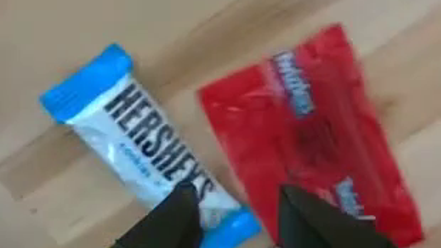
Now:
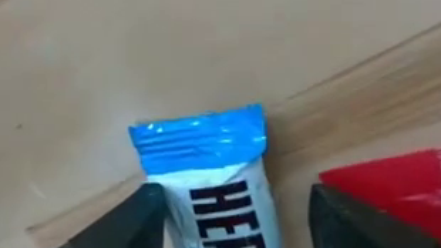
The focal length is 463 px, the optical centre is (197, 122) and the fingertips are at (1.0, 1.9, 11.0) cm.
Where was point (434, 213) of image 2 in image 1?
[261, 99]
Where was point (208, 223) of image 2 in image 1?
[124, 119]
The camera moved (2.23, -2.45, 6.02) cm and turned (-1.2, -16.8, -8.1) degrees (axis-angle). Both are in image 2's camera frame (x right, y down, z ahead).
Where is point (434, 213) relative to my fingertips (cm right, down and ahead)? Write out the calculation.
In image 1: (261, 99)
Lens distortion: small
Corrected for the turn = (261, 99) rotated by (1.2, 16.8, 8.1) degrees = (413, 107)
Disparity in y = 107 - 213 = -106 px
Pixels from centre = 107 - 122 = -15 px
Depth = (focal length * move down - pixels from centre * move ahead) / disparity = (463 * (-2.45) - (-15) * 6.02) / (-106) = (-1134.35 - (-90.3)) / (-106) = -1044.05 / (-106) = 9.8 cm
Right of the camera = (x - centre x) * depth / focal length = (434 - 197) * 9.8 / 463 = 5.0 cm
Down from the camera = (y - centre y) * depth / focal length = (213 - 122) * 9.8 / 463 = 1.9 cm
From the fingertips = (right, down, depth) - fingertips = (5.0, 1.9, 9.8) - (1.0, 1.9, 11.0) = (4.0, 0.0, -1.2) cm
Between the fingers? maybe
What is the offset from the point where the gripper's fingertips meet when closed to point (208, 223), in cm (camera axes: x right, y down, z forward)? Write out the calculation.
In image 1: (124, 119)
Lens distortion: small
Corrected for the turn = (124, 119) rotated by (1.2, 16.8, 8.1) degrees = (262, 109)
Disparity in y = 109 - 223 = -114 px
Pixels from centre = 109 - 122 = -13 px
Depth = (focal length * move down - pixels from centre * move ahead) / disparity = (463 * (-2.45) - (-13) * 6.02) / (-114) = (-1134.35 - (-78.26)) / (-114) = -1056.09 / (-114) = 9.3 cm
Right of the camera = (x - centre x) * depth / focal length = (208 - 197) * 9.3 / 463 = 0.2 cm
Down from the camera = (y - centre y) * depth / focal length = (223 - 122) * 9.3 / 463 = 2.0 cm
From the fingertips = (right, down, depth) - fingertips = (0.2, 2.0, 9.3) - (1.0, 1.9, 11.0) = (-0.8, 0.1, -1.7) cm
Between the fingers? yes
